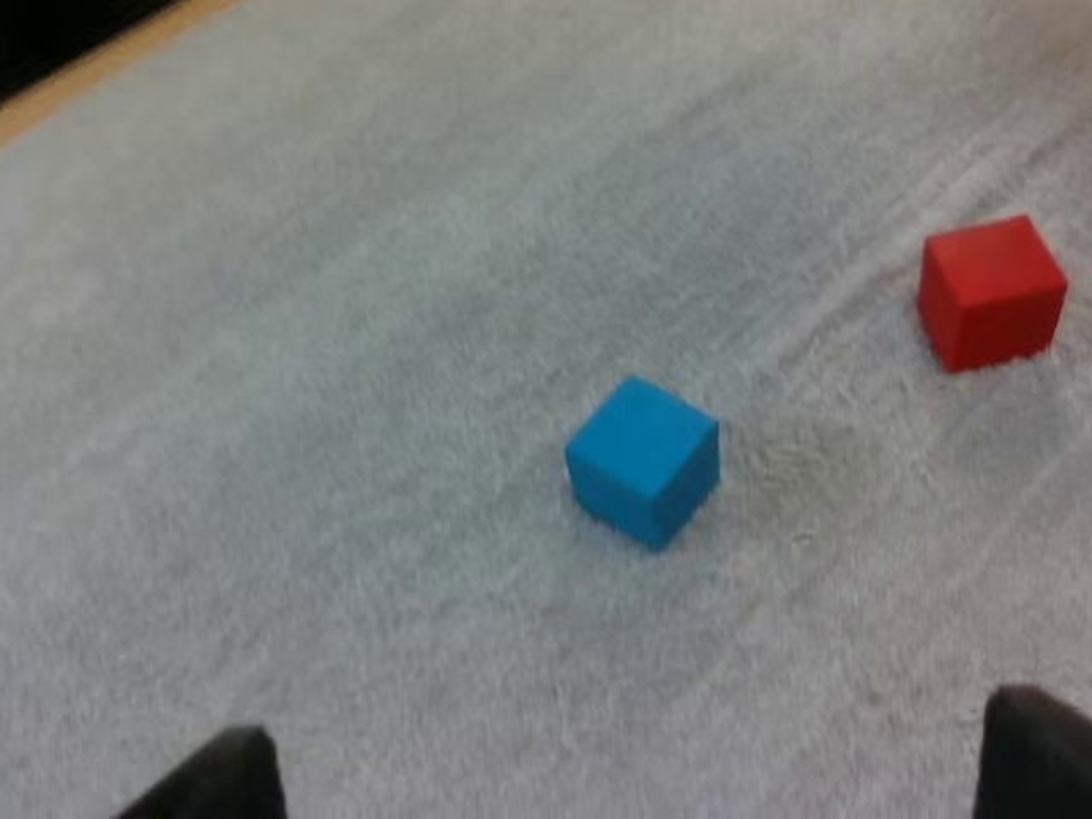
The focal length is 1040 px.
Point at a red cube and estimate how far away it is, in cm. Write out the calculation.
Position in the image: (990, 290)
Edge pixels: (976, 226), (1007, 360)
Size in the image = √((1007 - 976)² + (360 - 226)²) = 138 px
True size ≈ 5.2 cm
Distance = focal length × true size / size in the image = 1040 × 5.2 / 138 = 39.2 cm
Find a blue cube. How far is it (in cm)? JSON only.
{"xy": [644, 458], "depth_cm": 36.4}
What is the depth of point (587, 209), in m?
0.495
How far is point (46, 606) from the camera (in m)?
0.413
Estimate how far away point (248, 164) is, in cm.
55.1
